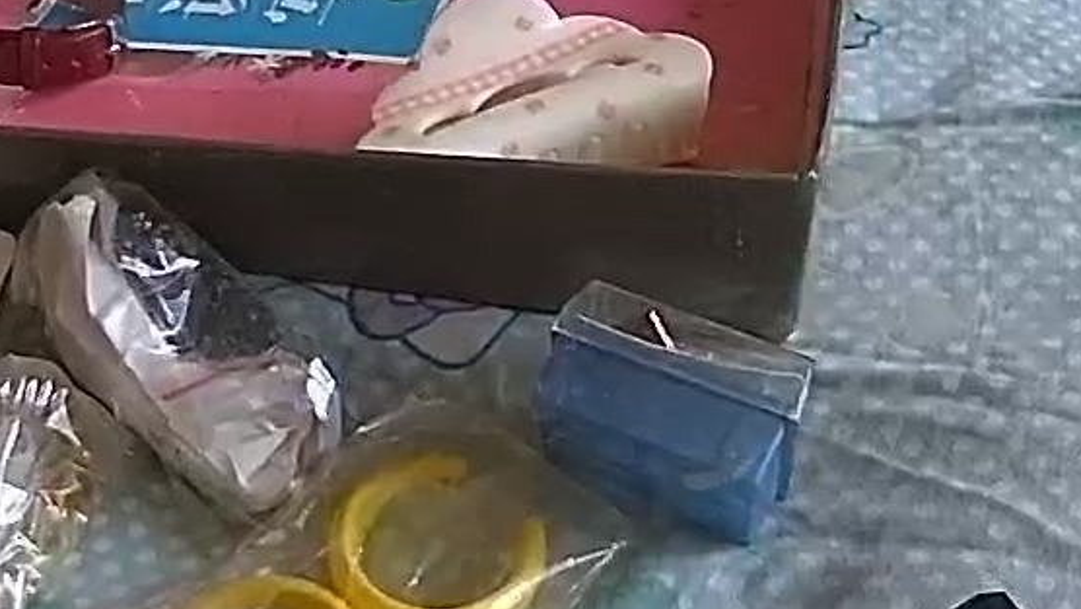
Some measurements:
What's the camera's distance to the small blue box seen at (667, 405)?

Close to 187 mm.

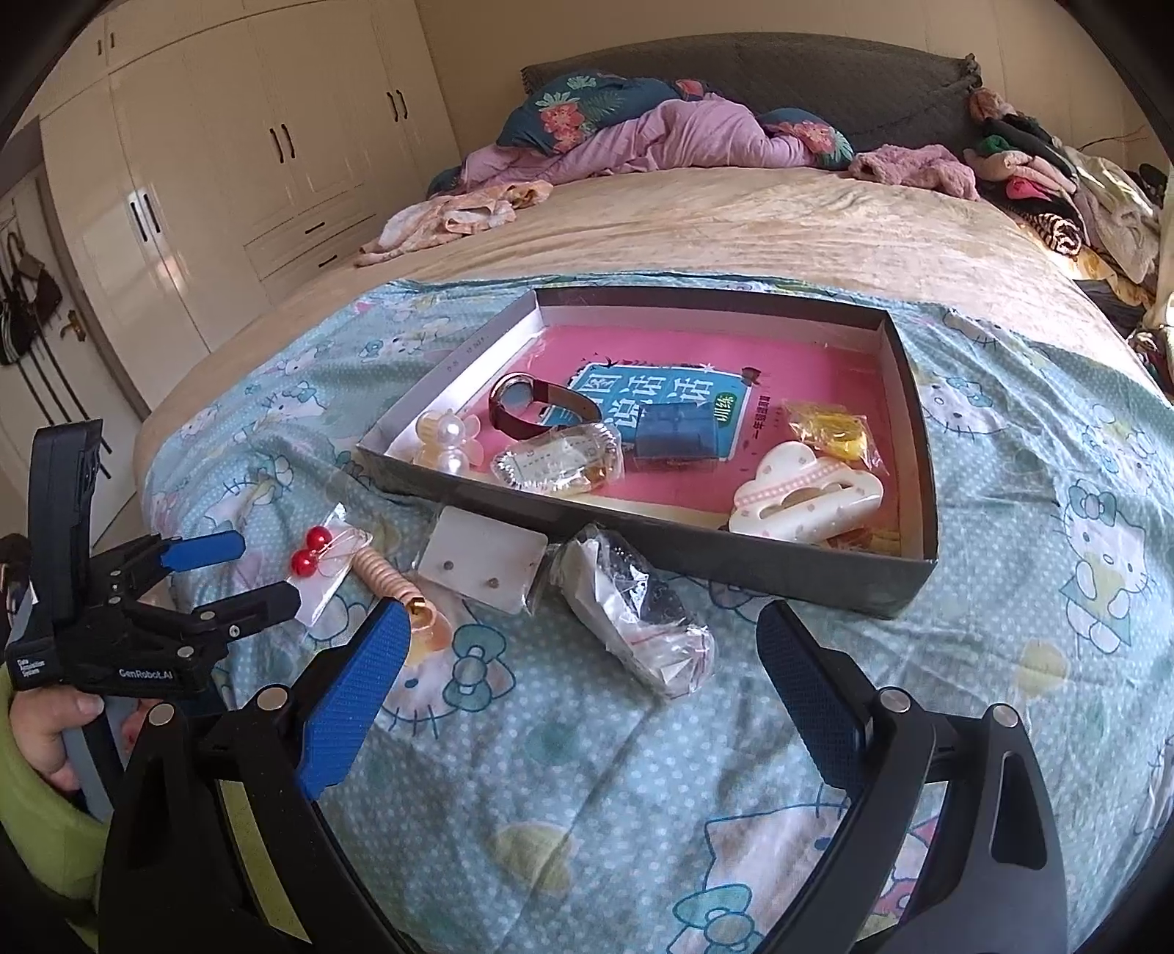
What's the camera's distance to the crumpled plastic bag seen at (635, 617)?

Close to 161 mm.

